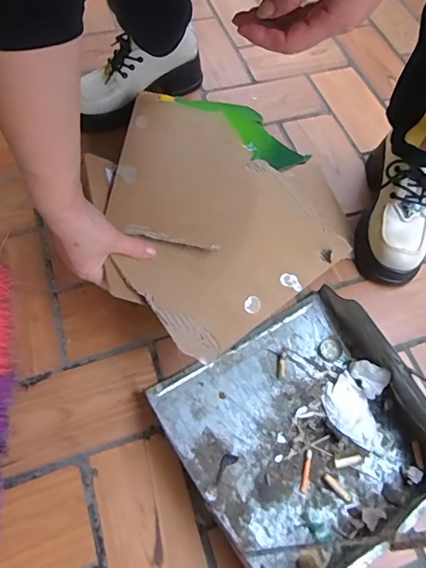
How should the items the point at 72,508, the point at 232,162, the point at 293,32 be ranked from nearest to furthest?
1. the point at 293,32
2. the point at 72,508
3. the point at 232,162

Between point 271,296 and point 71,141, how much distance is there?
29.1 cm

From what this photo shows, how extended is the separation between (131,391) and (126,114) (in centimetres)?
42.1

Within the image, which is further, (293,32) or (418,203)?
(418,203)

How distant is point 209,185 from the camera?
60.1 cm

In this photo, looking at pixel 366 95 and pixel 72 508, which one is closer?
pixel 72 508

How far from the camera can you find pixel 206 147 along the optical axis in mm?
653

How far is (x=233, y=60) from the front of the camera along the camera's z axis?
2.626 feet

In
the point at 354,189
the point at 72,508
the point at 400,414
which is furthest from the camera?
the point at 354,189

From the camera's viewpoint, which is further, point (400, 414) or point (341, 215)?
point (341, 215)

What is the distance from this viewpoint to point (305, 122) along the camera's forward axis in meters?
0.76

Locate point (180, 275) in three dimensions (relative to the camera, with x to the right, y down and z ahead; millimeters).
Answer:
(-36, -11, 516)

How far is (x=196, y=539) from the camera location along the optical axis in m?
0.51

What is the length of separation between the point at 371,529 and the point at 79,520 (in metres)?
0.30

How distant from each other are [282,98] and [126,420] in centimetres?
56.9

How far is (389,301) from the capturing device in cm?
63.9

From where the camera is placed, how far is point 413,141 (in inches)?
21.02

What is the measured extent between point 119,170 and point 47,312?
0.662 feet

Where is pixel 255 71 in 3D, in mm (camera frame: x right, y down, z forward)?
(78, -386, 797)

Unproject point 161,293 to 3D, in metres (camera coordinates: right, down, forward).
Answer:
(-0.055, 0.008, 0.493)

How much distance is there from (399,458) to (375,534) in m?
0.08

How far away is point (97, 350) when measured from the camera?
58.1cm

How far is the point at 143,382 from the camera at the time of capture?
568 millimetres
